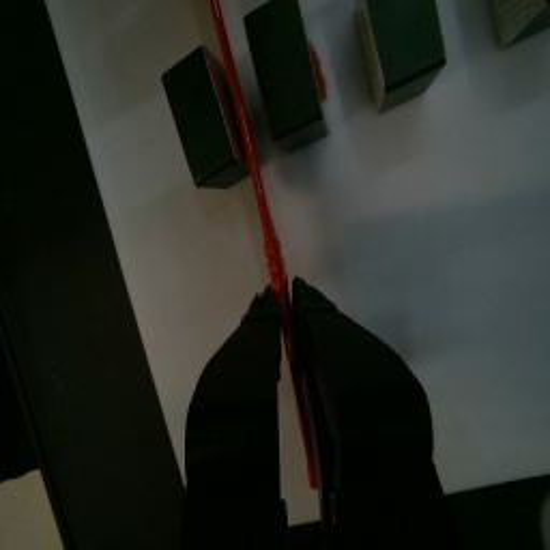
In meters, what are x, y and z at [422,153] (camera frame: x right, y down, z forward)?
(0.062, -0.039, 0.142)

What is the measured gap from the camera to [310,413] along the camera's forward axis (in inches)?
4.52

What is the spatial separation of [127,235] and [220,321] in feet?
0.20

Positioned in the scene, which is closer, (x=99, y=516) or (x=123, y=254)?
(x=123, y=254)

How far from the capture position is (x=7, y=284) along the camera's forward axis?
19.4 cm

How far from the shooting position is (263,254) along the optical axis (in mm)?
163

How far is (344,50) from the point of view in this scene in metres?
0.14

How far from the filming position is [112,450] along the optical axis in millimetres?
197

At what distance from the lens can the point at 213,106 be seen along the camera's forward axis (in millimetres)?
118

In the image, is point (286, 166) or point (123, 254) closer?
point (286, 166)

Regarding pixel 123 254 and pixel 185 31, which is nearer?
pixel 185 31

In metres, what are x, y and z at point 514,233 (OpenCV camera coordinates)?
(0.100, -0.013, 0.140)

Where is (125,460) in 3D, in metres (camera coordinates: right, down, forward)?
(-0.089, 0.082, 0.197)

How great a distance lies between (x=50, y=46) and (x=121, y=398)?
0.473ft

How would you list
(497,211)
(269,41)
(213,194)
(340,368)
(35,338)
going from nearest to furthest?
(340,368) → (269,41) → (497,211) → (213,194) → (35,338)

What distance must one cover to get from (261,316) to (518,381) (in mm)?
121

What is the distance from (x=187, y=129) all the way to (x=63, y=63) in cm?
9.9

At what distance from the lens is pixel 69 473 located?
20.4 cm

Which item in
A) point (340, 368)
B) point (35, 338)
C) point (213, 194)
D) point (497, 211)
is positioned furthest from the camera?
point (35, 338)

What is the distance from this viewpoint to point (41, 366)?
0.20 m

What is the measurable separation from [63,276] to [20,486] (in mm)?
108

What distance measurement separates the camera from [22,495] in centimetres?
20.9

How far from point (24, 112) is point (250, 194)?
0.13 metres
